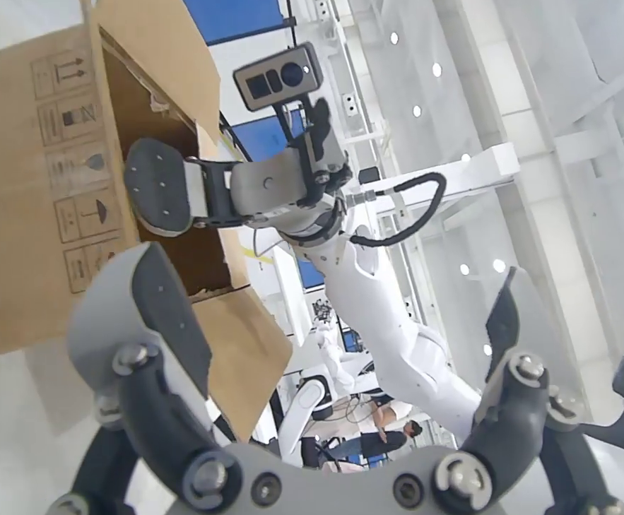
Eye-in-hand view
Which is the more distant of the surface at [154, 377] and the surface at [328, 3]?
Options: the surface at [154, 377] | the surface at [328, 3]
Answer: the surface at [328, 3]
Which is the more distant of the surface at [29, 412] and the surface at [541, 97]?
Options: the surface at [29, 412] | the surface at [541, 97]
Answer: the surface at [541, 97]
Which is the more distant of the surface at [560, 482] and the surface at [622, 152]?
Options: the surface at [622, 152] | the surface at [560, 482]
Answer: the surface at [622, 152]
Let me know whether the surface at [293, 191] is farther from the camera than 400 millimetres.
Options: No | Yes
Answer: No
Please estimate how far the surface at [328, 3] lies from the surface at [154, 377].
Options: 4408 millimetres | 7350 millimetres
Answer: 7350 millimetres
